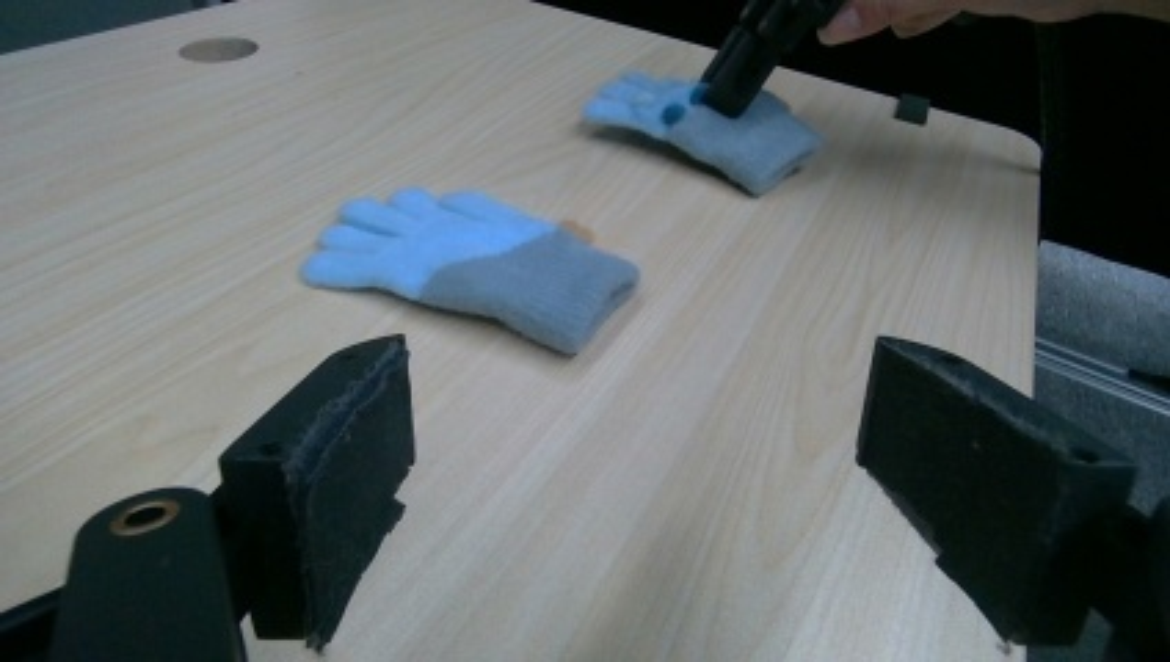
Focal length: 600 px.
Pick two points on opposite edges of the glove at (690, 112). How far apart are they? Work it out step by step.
Actual size ~ 12.1 cm
Edge pixels: (618, 80), (802, 162)
Size in pixels = sqrt((802 - 618)**2 + (162 - 80)**2) = 201 px
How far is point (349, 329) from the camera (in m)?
0.23
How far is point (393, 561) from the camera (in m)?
0.17
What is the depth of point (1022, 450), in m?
0.07
